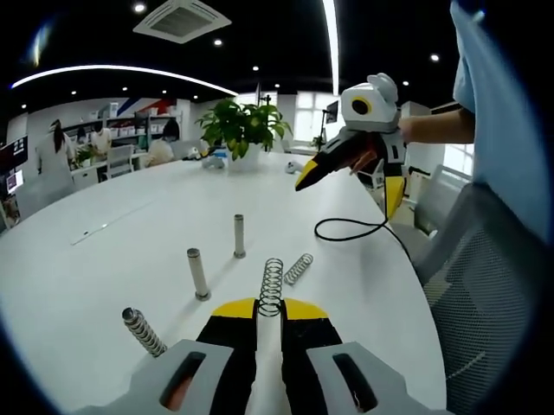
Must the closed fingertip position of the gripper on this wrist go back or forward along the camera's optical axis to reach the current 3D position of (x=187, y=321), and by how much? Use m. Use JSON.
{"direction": "forward", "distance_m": 0.021}

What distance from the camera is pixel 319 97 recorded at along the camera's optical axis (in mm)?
4672

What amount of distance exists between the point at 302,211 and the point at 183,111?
693.4 cm

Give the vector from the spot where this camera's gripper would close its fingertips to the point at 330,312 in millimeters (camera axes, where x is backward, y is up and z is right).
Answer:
(-43, -40, 55)

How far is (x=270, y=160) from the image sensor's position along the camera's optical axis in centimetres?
120.9

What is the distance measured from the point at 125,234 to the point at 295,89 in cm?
612.5

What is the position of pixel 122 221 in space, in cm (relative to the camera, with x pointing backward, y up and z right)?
(-29.3, -1.4, -31.8)

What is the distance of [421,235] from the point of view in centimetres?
85.4

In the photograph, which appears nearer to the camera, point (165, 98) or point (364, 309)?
point (364, 309)

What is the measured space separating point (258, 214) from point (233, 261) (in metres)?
0.156

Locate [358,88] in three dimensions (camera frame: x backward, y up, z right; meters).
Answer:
(-0.171, 0.161, 0.110)

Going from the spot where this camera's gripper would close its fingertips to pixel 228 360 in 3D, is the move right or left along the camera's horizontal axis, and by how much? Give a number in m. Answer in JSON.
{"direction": "left", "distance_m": 0.018}

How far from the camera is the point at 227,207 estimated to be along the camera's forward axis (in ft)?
1.307

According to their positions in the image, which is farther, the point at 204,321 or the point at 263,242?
the point at 263,242

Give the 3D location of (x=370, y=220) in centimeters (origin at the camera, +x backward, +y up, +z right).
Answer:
(-37.8, -1.1, 22.8)

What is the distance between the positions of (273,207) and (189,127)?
22.721ft

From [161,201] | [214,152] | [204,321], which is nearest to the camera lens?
[204,321]

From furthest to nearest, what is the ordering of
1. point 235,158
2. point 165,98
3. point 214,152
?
point 165,98 → point 214,152 → point 235,158

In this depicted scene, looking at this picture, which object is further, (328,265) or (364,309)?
(328,265)

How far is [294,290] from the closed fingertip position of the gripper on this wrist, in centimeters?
8.0

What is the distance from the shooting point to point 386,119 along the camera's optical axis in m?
0.175

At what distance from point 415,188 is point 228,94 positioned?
20.480 ft

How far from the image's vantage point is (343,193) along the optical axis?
56.6 centimetres

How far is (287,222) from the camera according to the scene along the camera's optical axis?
34.5cm

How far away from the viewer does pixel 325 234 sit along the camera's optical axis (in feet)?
1.009

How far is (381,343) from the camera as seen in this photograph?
4.57 inches

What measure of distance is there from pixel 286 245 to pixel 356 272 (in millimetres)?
110
